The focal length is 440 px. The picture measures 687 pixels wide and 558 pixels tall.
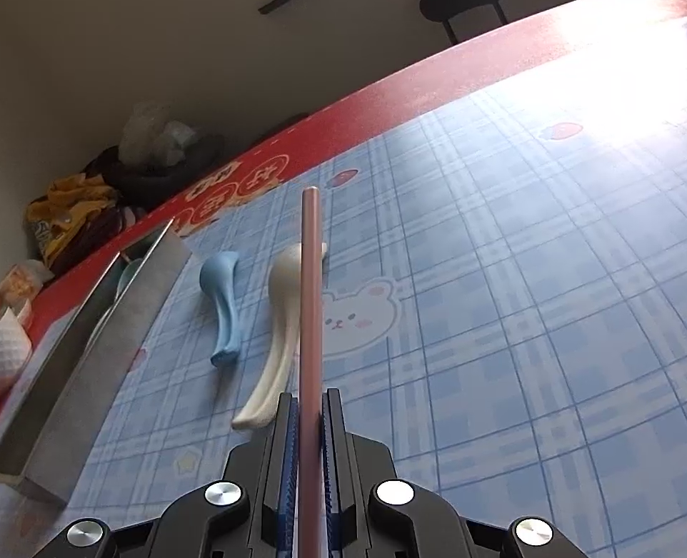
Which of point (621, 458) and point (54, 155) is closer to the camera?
point (621, 458)

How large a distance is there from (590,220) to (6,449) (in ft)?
1.38

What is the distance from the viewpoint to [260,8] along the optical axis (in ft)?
3.50

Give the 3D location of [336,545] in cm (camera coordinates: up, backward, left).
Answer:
(-4.5, -6.6, 0.0)

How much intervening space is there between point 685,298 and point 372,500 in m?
0.14

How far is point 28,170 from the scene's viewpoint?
3.413 ft

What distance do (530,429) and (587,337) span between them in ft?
0.14

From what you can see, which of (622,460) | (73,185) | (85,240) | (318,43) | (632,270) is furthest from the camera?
(318,43)

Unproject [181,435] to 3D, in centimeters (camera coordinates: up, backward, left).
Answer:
(-8.6, -22.0, 8.9)

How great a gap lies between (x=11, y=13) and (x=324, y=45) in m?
1.09

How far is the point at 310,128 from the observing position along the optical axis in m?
0.53

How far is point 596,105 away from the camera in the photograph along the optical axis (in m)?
0.25

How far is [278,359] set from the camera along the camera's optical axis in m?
0.22

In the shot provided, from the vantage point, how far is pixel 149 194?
105.8cm

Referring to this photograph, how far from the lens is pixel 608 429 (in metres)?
0.12

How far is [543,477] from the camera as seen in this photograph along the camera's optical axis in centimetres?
11.7

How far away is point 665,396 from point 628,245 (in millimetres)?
75

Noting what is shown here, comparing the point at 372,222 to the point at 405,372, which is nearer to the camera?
the point at 405,372

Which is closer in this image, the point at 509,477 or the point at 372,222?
the point at 509,477

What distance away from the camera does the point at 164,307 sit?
358 millimetres

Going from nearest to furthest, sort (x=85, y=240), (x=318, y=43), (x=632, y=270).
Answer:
(x=632, y=270)
(x=85, y=240)
(x=318, y=43)

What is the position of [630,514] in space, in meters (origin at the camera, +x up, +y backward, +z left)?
(-0.065, -0.093, -0.084)

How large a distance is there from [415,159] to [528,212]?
0.13 m
